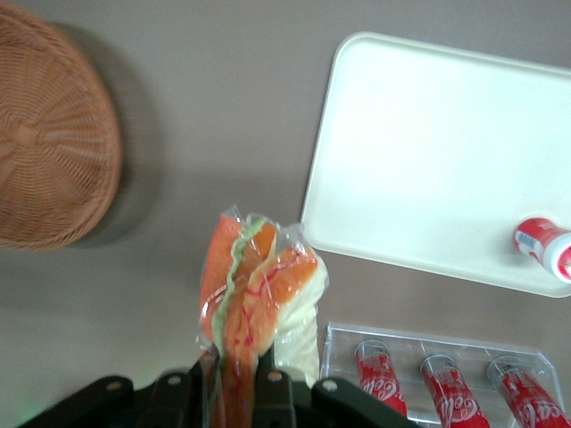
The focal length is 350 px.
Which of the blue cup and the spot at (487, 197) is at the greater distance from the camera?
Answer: No blue cup in view.
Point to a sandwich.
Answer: (254, 295)
